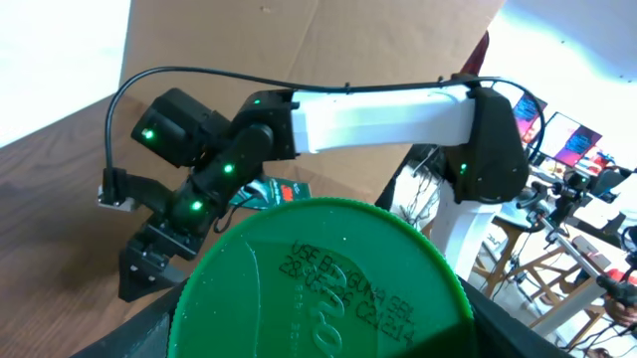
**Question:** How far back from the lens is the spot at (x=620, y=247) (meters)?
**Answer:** I'd say 1.64 m.

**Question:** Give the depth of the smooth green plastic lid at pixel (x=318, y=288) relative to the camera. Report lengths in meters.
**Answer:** The depth is 0.07 m.

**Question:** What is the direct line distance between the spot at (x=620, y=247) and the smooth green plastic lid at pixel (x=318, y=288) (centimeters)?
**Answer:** My estimate is 222 cm.

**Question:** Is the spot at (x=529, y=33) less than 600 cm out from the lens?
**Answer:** yes

